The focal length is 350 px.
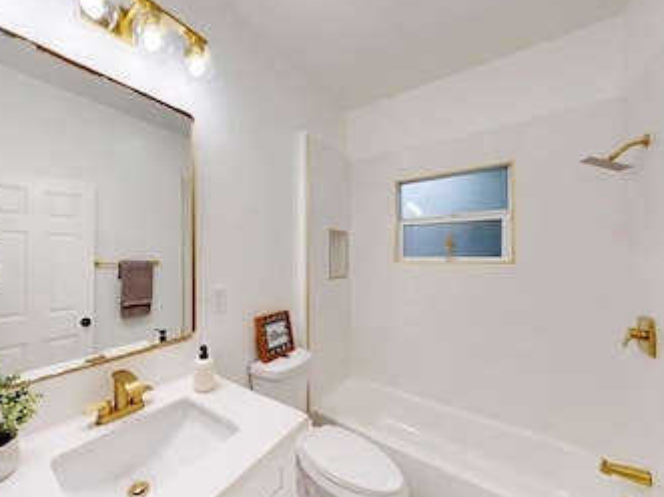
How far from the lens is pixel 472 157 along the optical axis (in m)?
2.12

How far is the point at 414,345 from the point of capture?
7.27 feet

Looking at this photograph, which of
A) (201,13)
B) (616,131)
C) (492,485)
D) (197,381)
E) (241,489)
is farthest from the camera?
(616,131)

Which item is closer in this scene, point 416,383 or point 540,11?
point 540,11

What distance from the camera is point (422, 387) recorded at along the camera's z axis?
2.20 m

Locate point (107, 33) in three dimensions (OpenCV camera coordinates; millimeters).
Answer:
(-671, -634, 888)

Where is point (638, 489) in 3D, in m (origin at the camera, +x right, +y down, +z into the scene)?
(1.09, 0.94, 1.71)

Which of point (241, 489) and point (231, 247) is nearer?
point (241, 489)

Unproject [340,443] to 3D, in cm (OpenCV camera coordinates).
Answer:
(-2, 81, 149)

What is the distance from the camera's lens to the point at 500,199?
2.14 m

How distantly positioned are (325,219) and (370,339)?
33.2 inches

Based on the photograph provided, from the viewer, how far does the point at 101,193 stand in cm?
89

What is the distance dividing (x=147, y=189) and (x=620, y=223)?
1.98 m

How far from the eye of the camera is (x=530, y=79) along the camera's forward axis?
204cm

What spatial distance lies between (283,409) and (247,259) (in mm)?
670

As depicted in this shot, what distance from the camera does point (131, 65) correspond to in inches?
38.2

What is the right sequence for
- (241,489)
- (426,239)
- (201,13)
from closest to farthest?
(241,489) → (201,13) → (426,239)

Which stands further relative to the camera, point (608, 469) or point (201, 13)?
point (608, 469)

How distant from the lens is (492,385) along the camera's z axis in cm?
208

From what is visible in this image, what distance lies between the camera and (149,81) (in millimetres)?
1026

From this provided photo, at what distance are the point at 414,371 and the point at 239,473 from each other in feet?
5.42

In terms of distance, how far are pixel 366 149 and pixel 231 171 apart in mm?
1177

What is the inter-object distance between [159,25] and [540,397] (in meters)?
2.29
